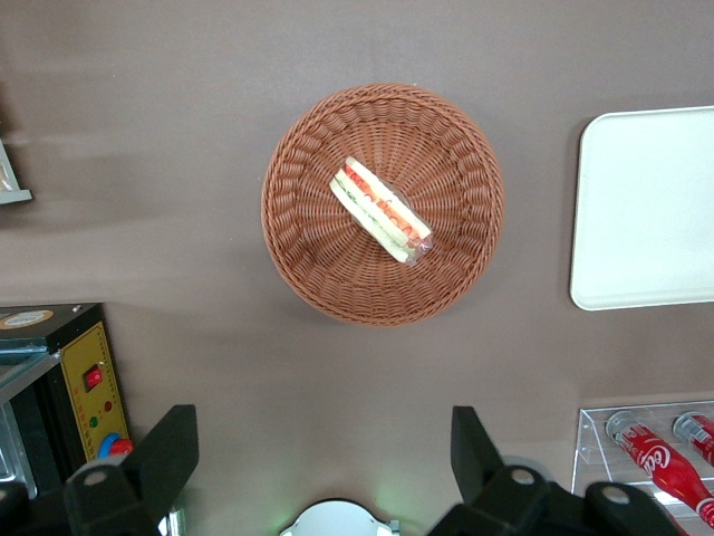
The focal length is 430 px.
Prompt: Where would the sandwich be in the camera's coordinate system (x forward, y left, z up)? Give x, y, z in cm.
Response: 48.7, -2.2, 7.4

